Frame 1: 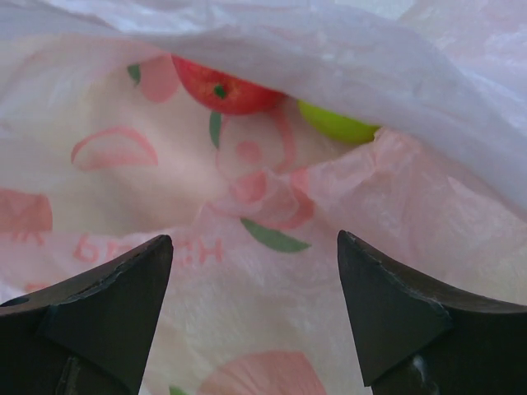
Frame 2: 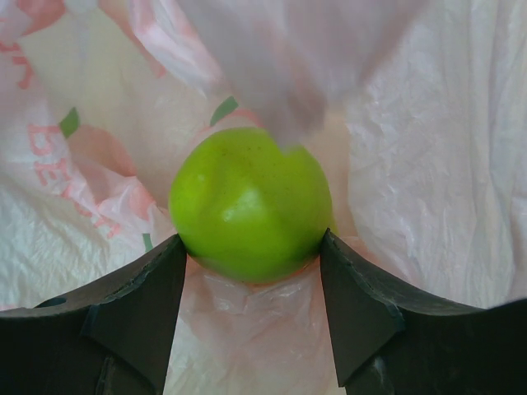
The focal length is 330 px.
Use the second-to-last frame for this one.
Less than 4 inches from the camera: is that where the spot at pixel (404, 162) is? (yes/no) no
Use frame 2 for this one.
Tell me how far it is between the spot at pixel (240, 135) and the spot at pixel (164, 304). about 2.7 inches
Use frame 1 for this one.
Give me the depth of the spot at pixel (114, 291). about 3.7 inches
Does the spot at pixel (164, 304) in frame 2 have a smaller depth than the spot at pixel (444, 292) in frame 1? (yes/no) no
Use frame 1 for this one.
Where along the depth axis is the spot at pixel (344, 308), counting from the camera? about 7.8 inches
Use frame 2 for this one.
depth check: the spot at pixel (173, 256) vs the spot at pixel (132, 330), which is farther the spot at pixel (173, 256)
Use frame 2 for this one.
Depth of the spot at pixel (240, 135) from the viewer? about 5.1 inches
